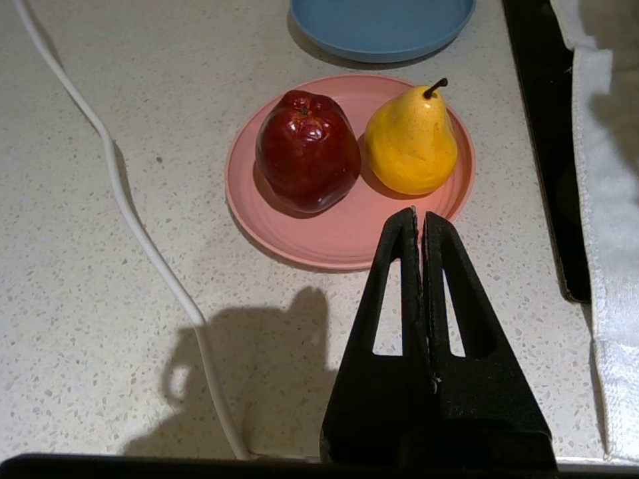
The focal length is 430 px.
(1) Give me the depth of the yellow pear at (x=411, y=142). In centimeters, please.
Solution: approximately 31.2 cm
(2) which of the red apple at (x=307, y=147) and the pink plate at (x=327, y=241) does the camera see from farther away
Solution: the pink plate
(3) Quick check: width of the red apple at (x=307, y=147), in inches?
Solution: approximately 2.7 in
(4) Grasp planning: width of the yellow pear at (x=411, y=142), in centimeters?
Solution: approximately 6.6 cm
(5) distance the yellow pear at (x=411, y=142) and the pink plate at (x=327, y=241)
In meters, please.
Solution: approximately 0.096 m
